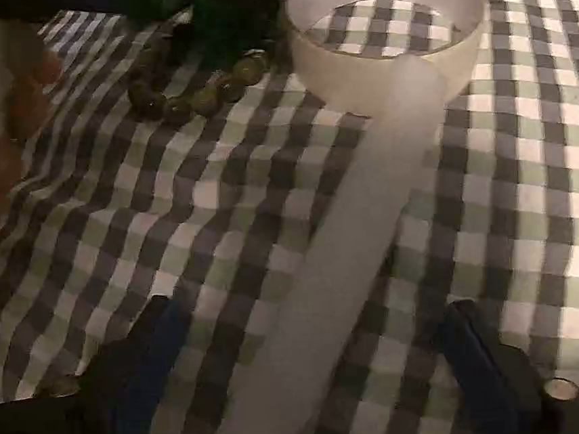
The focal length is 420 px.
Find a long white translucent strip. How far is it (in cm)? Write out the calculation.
Pixel: (285, 383)
Edge pixels: (272, 330), (338, 357)
Size in pixels = √((338 - 272)² + (357 - 330)²) = 71 px
Physical size ≈ 1.9 cm
Depth = focal length × physical size / size in pixels = 420 × 1.9 / 71 = 11.2 cm
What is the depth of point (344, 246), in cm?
11.8
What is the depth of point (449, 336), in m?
0.10
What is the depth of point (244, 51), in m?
0.18
